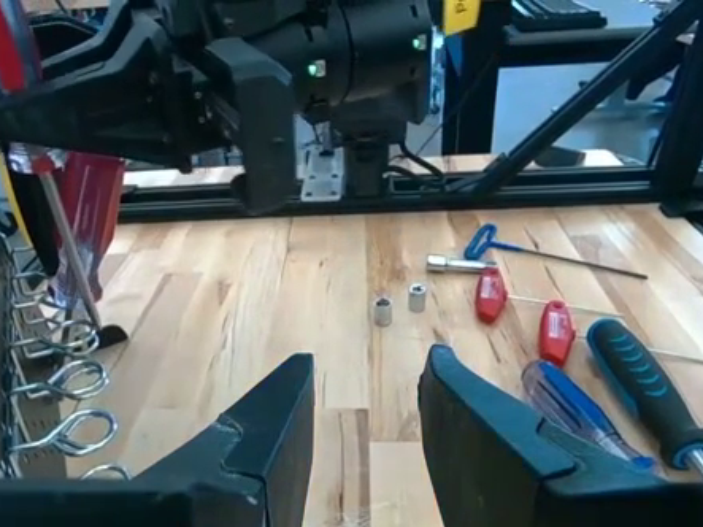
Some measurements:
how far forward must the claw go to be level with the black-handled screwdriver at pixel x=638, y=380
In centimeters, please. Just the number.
21.0
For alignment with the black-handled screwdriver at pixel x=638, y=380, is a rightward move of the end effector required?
Yes.
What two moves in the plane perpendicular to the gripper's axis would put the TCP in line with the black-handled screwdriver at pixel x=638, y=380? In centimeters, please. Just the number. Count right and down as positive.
20.4, 12.0
